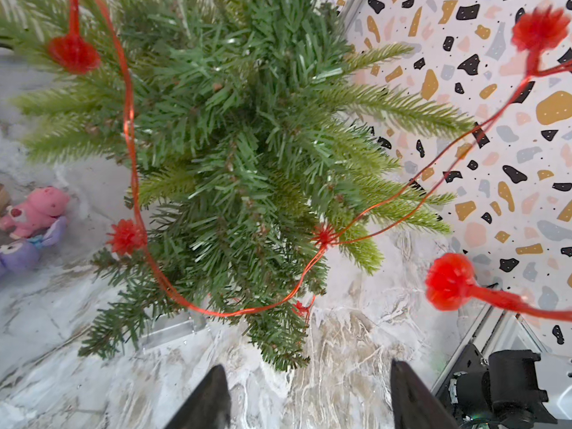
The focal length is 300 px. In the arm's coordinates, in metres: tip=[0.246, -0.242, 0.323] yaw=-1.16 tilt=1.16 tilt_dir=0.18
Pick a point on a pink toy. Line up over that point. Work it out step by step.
Pink toy: at (34, 215)
Where the gripper would land: (178, 422)
Offset right in the image ~ -0.198 m
Offset up in the image ~ 0.174 m
Image right, in the arm's axes = (cos(yaw), sin(yaw)) = (cos(-1.16), sin(-1.16)) = (0.399, -0.917)
Image up, in the arm's axes = (-sin(yaw), cos(yaw)) = (0.917, 0.399)
Move = offset right * image right + offset up * image up = -0.198 * (0.399, -0.917) + 0.174 * (0.917, 0.399) = (0.081, 0.251) m
New position = tip + move = (0.246, -0.242) + (0.081, 0.251) = (0.327, 0.009) m
Length of the move = sqrt(0.081**2 + 0.251**2) = 0.264 m
Lined up before moving (within 0.02 m)? 0.264 >= 0.02, so no
